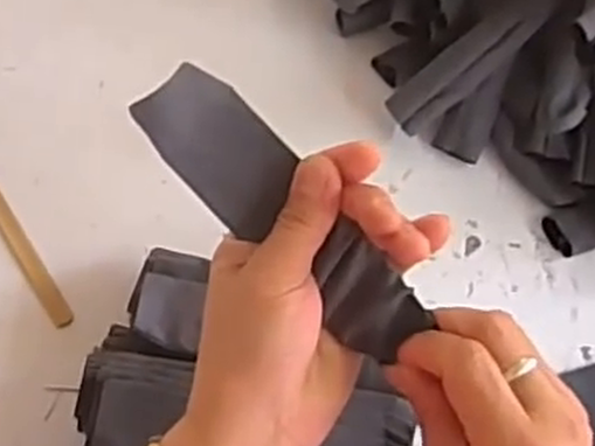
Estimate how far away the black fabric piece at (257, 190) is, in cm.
38.1
